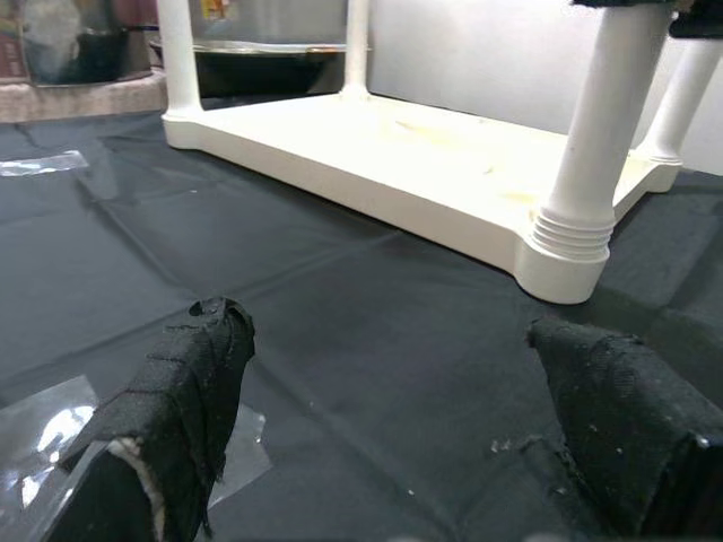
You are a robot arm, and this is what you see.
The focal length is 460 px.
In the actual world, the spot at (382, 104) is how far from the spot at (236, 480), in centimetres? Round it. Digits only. 57
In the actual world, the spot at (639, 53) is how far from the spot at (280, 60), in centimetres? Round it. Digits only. 57
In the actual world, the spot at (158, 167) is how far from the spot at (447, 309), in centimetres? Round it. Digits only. 30
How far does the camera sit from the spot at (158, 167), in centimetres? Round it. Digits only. 41
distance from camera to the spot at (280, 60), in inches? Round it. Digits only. 26
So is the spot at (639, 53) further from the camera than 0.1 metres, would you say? yes
